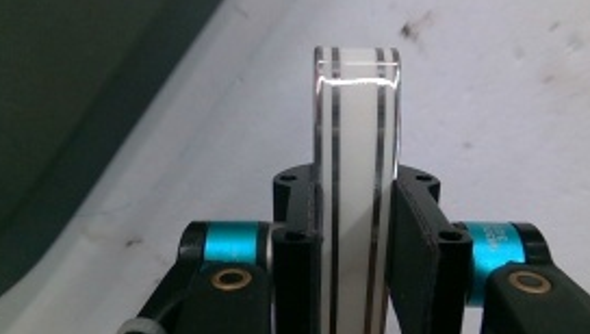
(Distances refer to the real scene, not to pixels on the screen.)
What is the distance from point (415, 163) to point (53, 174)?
108 millimetres

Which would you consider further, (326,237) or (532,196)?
(532,196)

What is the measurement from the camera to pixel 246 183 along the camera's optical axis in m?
0.153

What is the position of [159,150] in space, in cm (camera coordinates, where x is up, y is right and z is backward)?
(0.5, -4.4, -15.5)

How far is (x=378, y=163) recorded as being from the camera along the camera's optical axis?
9.1 centimetres

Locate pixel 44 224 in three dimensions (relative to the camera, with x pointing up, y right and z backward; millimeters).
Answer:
(-17, -73, -137)

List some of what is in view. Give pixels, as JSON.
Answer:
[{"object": "thin clear strip", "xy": [356, 191]}]

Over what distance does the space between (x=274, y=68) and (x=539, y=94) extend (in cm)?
9.1

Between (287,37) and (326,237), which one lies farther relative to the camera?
(287,37)

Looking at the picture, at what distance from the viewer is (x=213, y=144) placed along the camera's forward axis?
15.6cm

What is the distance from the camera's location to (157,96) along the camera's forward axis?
15.9 centimetres

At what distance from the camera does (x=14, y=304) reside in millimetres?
145

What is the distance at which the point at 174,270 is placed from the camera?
0.261 ft

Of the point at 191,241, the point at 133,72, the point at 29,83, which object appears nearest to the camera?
the point at 191,241

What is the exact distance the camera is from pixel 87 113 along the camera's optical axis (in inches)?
5.02

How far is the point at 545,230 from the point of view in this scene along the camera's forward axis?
0.150m

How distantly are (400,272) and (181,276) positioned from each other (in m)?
0.041

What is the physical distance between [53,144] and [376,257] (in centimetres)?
11.5
